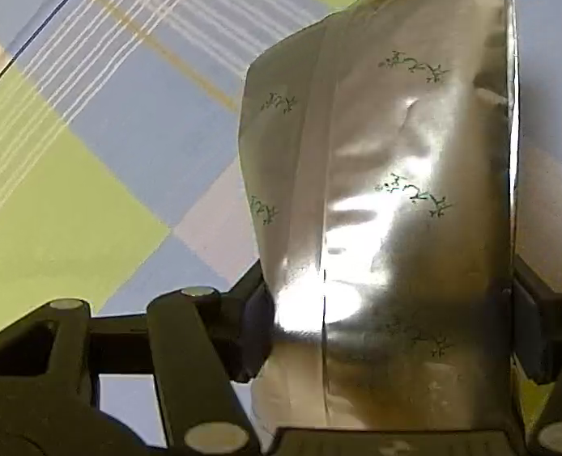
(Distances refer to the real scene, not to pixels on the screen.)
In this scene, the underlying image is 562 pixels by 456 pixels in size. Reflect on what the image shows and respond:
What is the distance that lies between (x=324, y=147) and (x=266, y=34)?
202 mm

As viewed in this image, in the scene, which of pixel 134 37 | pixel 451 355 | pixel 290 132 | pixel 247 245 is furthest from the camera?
pixel 134 37

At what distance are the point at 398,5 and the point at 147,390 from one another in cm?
22.3

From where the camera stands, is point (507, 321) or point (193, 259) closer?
point (507, 321)

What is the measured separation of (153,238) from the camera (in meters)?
0.296

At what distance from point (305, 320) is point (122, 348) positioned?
0.035m

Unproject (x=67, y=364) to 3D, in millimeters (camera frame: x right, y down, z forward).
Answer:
(-30, 20, 81)

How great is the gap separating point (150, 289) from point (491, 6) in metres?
0.223

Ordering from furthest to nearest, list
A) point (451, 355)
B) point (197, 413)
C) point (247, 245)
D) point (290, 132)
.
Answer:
1. point (247, 245)
2. point (290, 132)
3. point (451, 355)
4. point (197, 413)

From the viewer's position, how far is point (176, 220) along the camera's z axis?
0.295 meters

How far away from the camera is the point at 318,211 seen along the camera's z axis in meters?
0.115

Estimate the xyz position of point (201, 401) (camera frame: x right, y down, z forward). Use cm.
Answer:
(-1.1, 2.2, 7.4)

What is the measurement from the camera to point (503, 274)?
0.356 feet

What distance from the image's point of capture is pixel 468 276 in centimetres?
10.6

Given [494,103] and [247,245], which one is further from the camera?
[247,245]

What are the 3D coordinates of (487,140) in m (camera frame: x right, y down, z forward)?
(0.039, -0.016, 0.109)

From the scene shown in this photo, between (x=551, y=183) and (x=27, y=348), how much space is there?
23.1 centimetres

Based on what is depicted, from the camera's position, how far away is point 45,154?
0.324 meters

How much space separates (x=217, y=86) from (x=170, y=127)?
32 millimetres

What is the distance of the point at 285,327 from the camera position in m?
0.113

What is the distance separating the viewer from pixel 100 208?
308mm

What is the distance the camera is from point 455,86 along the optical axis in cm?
11.1

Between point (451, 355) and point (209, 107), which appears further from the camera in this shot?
point (209, 107)
